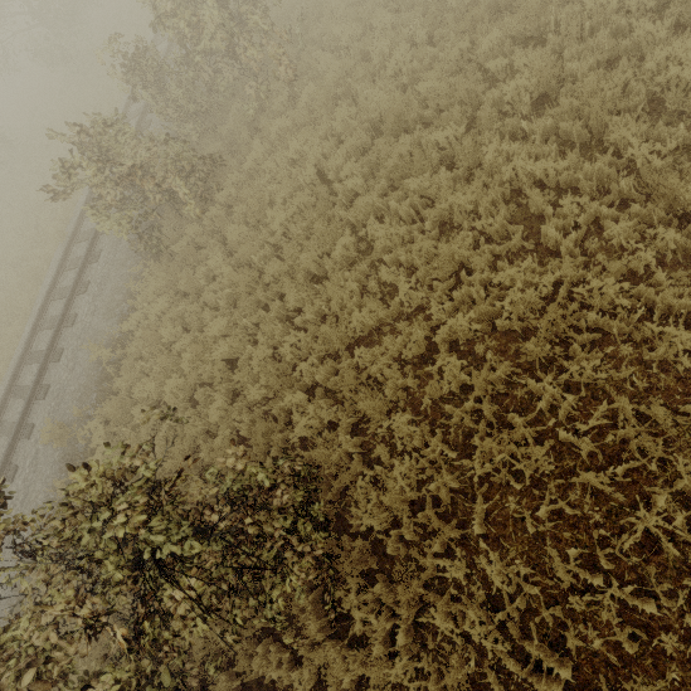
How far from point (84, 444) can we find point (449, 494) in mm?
9077

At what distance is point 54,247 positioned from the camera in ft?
51.3

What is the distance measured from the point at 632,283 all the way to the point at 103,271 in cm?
1292

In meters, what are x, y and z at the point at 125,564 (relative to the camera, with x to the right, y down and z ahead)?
(-1.86, 1.86, 3.56)

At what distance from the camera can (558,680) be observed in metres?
4.18

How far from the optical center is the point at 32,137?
22.1 metres

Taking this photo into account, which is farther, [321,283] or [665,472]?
[321,283]

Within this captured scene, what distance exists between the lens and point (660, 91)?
5.78 m

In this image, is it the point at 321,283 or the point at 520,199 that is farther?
the point at 321,283

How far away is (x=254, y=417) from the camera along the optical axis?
774 centimetres

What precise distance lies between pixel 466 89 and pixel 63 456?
12.1m

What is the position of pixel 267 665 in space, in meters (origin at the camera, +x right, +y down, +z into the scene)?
(-1.08, 4.50, 5.81)

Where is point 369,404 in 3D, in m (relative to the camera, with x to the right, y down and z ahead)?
(0.38, 0.90, 6.17)

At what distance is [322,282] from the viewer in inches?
310

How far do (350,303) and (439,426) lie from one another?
2.61 metres

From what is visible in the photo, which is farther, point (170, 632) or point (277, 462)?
point (277, 462)

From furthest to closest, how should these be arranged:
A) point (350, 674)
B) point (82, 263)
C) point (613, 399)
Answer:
point (82, 263), point (350, 674), point (613, 399)

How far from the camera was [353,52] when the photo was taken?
9721 mm

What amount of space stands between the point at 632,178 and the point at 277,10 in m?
12.4

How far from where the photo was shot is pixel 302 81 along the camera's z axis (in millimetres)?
10527

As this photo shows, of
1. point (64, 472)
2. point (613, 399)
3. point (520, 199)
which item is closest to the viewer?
point (613, 399)

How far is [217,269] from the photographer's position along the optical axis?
9.92 metres

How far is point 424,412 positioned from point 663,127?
17.2ft
